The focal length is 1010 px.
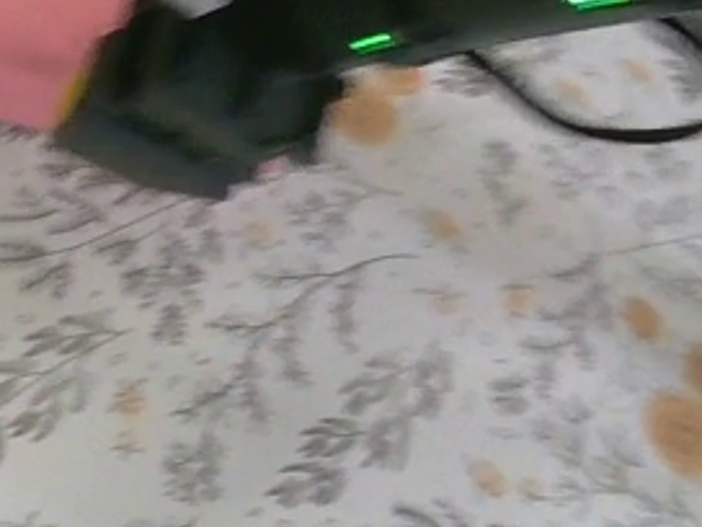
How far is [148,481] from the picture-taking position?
1.174 feet

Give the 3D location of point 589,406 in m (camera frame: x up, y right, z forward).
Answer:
(-0.060, 0.100, 0.464)

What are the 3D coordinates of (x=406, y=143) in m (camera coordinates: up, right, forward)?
(0.058, 0.026, 0.495)

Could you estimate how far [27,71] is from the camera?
1.250 feet

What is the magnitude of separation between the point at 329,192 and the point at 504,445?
129 millimetres

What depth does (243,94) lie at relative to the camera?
258mm

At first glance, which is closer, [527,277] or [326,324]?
[326,324]

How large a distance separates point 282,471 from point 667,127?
32.1 centimetres

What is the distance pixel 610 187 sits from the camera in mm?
541

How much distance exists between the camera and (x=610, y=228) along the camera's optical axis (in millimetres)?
526

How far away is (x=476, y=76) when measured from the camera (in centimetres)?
54.0

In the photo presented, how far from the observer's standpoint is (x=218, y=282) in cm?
40.9

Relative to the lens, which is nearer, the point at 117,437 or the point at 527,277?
the point at 117,437

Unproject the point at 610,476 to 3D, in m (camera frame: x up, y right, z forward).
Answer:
(-0.087, 0.105, 0.450)

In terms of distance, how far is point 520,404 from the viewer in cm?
44.8

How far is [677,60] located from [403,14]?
445 millimetres

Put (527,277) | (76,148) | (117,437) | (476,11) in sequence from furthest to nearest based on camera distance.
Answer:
(527,277) > (117,437) > (76,148) > (476,11)

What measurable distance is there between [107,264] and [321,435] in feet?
0.347

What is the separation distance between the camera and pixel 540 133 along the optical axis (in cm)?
53.9

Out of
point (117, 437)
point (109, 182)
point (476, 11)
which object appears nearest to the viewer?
point (476, 11)

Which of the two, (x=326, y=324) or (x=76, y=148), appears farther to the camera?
(x=326, y=324)

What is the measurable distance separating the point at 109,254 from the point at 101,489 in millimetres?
93

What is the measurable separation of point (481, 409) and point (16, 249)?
20.1 centimetres
